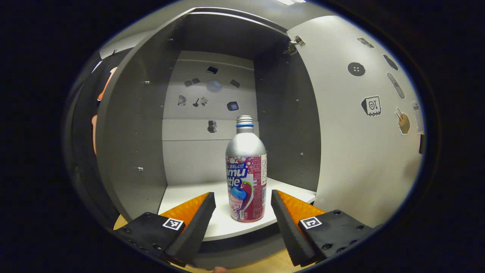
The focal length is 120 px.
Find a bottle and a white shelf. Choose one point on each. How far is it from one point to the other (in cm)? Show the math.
Bottle: at (246, 172), depth ≈ 16.4 cm
White shelf: at (197, 192), depth ≈ 30.2 cm
Offset across the image ≈ 18.3 cm
Depth offset = 30.2 - 16.4 = 13.8 cm
Straight-line distance = √(offset across the image² + depth offset²) = √(18.3² + 13.8²) = 22.9 cm
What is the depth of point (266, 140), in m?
0.433
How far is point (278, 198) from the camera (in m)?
0.121
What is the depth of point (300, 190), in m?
0.280
